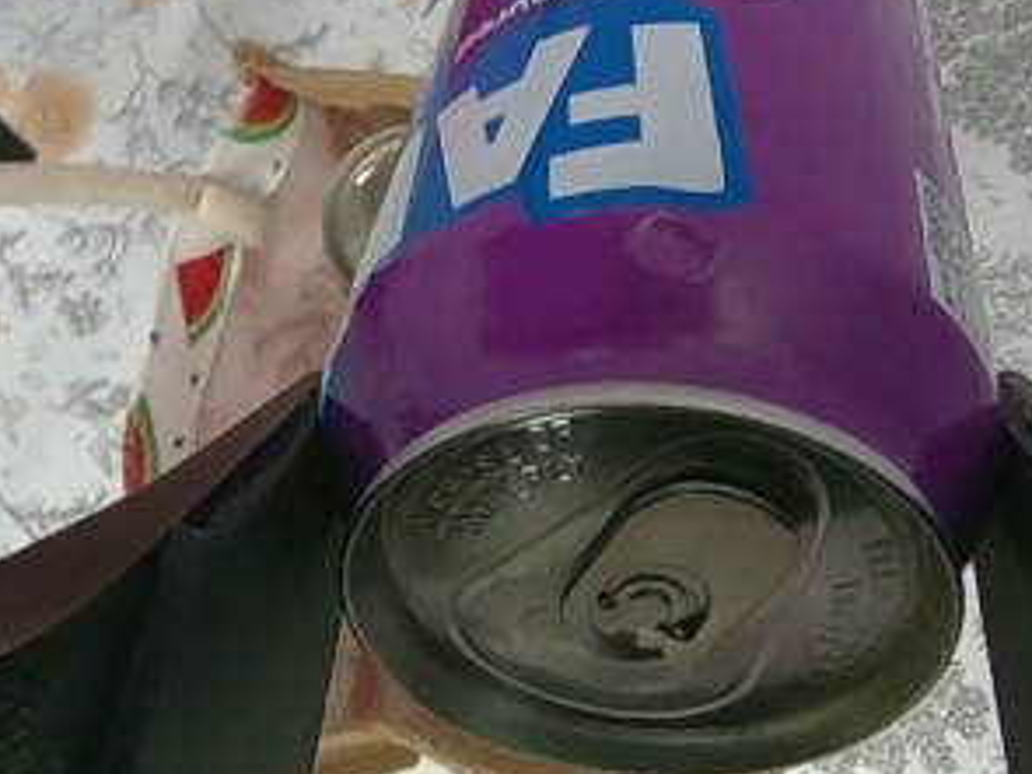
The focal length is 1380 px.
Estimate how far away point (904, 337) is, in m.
0.115
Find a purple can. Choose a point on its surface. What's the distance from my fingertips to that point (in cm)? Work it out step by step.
Where the fingertips would meet: at (663, 391), depth ≈ 14.9 cm
Purple can: at (666, 313), depth ≈ 10.7 cm
Forward = object depth - fingertip depth = 10.7 - 14.9 = -4.2 cm
Right of the fingertips ≈ 0.0 cm
Down from the fingertips ≈ -1.1 cm
Total distance = √(forward² + right² + down²) = √((-4.2)² + 0.0² + (-1.1)²) = 4.3 cm
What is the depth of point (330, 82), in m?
0.383
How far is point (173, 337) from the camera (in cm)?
38.1
